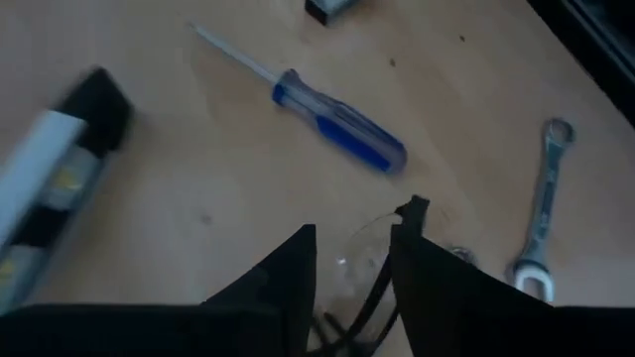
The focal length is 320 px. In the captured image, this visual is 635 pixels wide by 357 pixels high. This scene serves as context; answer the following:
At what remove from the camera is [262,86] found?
221mm

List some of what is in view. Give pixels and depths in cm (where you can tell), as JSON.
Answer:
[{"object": "blue-handled screwdriver", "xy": [337, 125], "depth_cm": 20.4}, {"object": "clear lens", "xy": [354, 260]}, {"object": "silver wrench", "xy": [541, 214], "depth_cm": 21.8}]

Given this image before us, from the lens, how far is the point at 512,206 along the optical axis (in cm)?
21.7

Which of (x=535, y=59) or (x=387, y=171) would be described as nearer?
(x=387, y=171)

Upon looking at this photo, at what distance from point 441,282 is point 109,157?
0.20 m

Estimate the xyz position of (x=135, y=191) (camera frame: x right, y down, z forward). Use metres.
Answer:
(-0.107, 0.006, 0.185)

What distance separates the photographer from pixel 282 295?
0.06 metres

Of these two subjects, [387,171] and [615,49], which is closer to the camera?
[387,171]

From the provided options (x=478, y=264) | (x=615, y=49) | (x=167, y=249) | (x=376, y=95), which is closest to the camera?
(x=167, y=249)

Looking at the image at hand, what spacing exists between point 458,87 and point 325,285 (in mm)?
177

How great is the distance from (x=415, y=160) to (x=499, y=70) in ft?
0.38

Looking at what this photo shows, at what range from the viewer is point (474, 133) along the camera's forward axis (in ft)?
0.77

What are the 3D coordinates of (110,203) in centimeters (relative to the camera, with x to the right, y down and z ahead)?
(-11.8, 1.3, 18.1)

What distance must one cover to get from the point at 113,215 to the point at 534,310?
198 mm

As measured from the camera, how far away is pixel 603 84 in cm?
26.6

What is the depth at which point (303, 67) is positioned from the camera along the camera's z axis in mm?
231

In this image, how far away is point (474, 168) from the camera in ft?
0.73

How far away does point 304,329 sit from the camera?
0.08 metres
